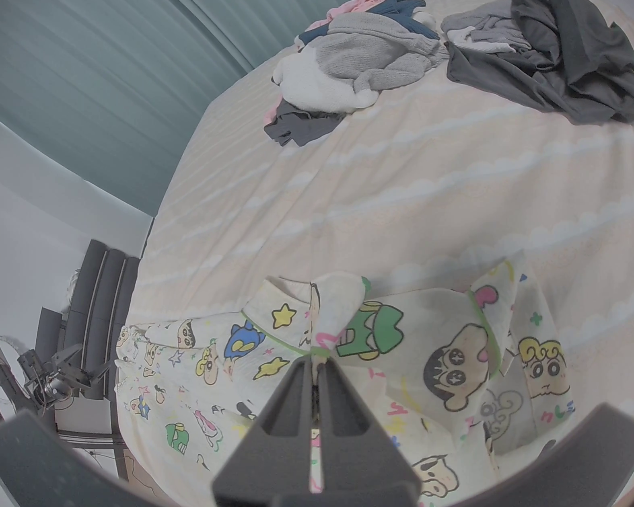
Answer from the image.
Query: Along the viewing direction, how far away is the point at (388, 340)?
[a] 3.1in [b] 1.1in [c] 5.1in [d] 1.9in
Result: c
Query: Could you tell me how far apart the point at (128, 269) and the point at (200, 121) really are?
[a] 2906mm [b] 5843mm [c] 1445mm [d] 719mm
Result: c
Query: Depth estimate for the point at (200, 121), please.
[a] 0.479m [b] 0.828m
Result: b
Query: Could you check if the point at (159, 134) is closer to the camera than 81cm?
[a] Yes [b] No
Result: b
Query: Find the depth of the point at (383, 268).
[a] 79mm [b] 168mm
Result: b
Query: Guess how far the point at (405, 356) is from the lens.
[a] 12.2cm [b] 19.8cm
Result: a
